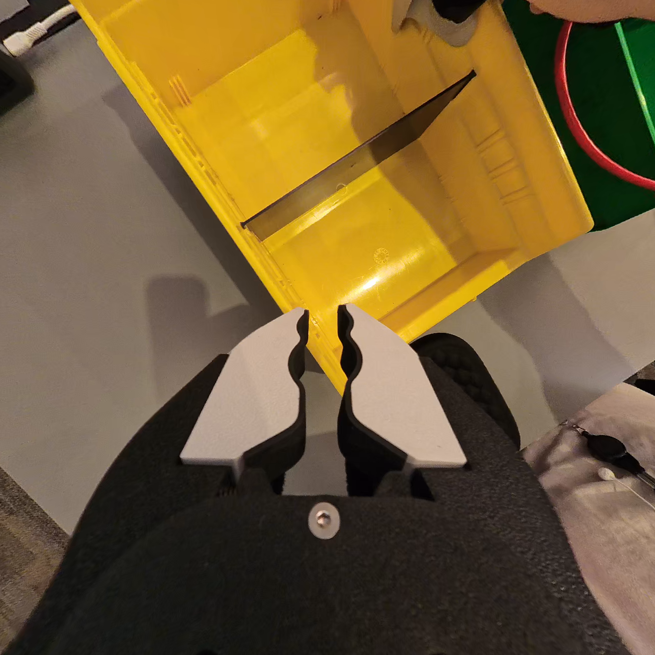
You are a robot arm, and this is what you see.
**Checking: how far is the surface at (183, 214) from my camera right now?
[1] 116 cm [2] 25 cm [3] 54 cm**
2

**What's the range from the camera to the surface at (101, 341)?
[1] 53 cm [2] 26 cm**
2

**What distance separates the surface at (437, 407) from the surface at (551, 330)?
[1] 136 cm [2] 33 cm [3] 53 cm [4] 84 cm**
2

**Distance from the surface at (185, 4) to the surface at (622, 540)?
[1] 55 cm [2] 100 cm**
1

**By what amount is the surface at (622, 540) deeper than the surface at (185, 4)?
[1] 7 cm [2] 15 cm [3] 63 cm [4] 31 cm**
1

